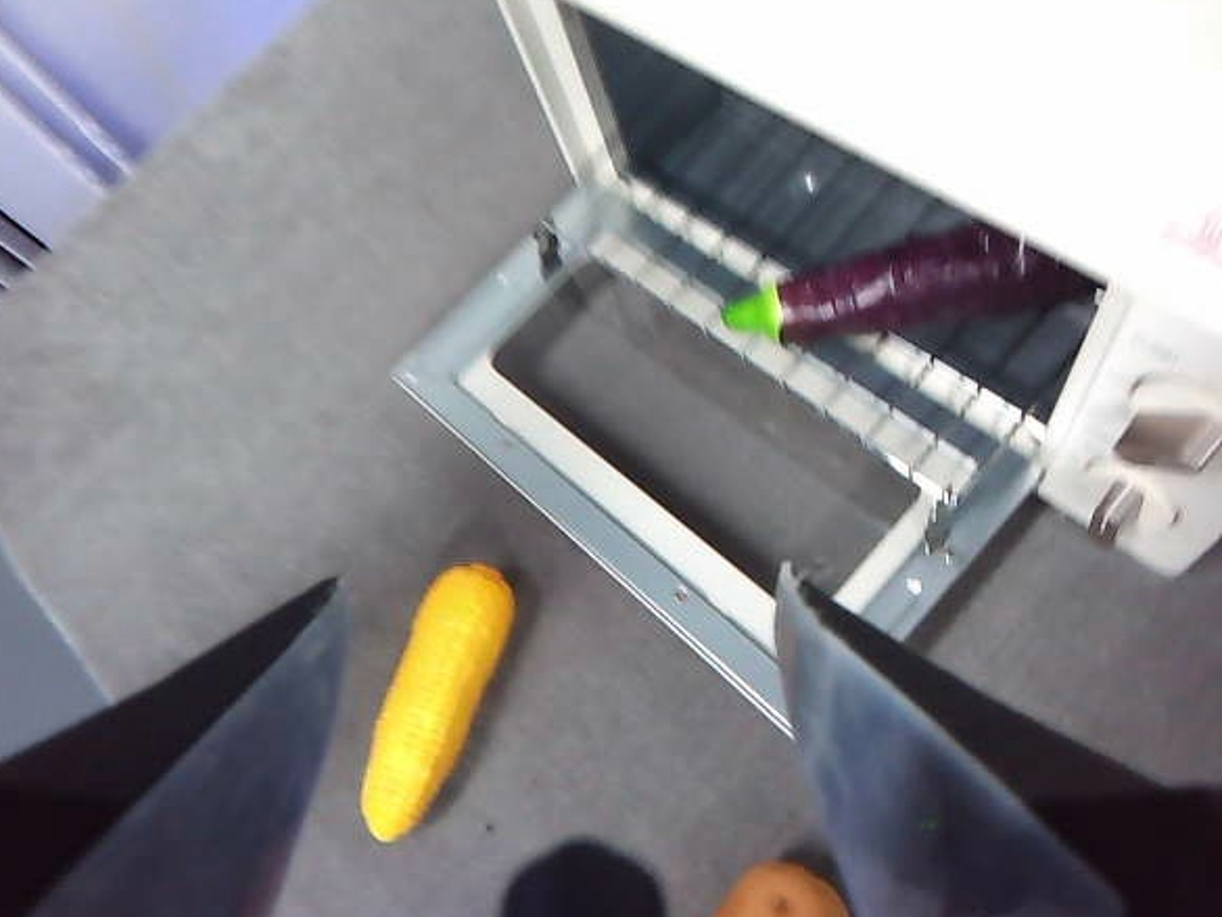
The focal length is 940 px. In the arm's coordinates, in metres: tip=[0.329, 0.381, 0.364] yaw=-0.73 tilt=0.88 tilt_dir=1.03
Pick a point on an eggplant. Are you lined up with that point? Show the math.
Eggplant: at (909, 283)
Where the gripper would land, going straight down: (729, 825)
Error right in the image ≈ 0.095 m
Error up in the image ≈ 0.192 m
Image right, in the arm's axes = (cos(yaw), sin(yaw)) = (cos(-0.73), sin(-0.73)) = (0.745, -0.667)
Image up, in the arm's axes = (-sin(yaw), cos(yaw)) = (0.667, 0.745)
Move = error right · image right + error up · image up = 0.095 · (0.745, -0.667) + 0.192 · (0.667, 0.745) = (0.199, 0.080) m
Target = tip + move = (0.329, 0.381) + (0.199, 0.080) = (0.528, 0.461) m
Length of the move = √(0.199² + 0.080²) = 0.214 m
Lined up (within 0.02 m)? 0.214 ≥ 0.02, so no
